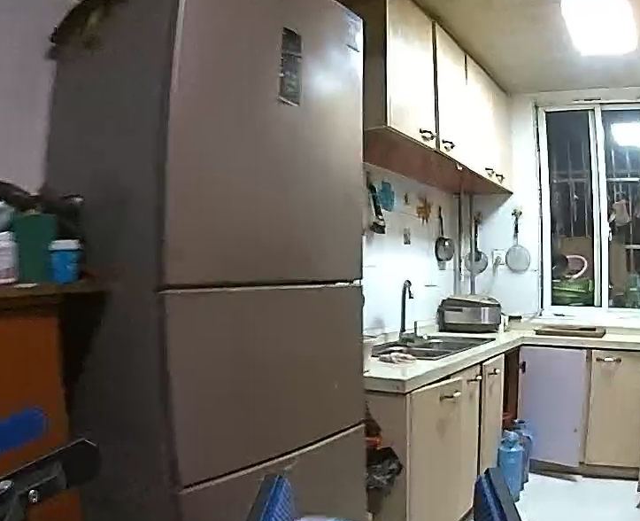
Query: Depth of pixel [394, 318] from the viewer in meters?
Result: about 2.72 m
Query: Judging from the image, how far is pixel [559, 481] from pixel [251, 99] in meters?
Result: about 2.57 m
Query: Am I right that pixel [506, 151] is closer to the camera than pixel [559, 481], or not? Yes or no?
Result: no
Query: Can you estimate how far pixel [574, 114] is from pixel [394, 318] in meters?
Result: about 1.85 m
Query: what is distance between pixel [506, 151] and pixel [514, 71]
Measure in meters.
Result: about 0.51 m
